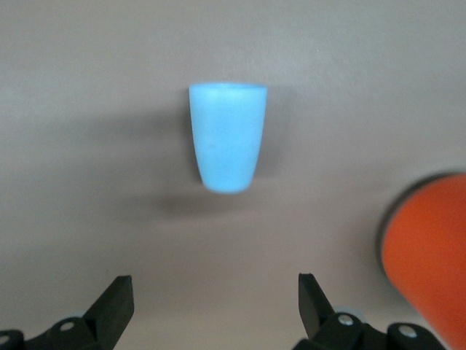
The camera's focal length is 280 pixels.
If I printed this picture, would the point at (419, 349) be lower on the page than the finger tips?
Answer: yes
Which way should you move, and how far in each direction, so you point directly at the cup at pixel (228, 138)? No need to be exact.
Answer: 1 cm right / 8 cm up
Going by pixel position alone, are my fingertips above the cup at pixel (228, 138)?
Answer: no
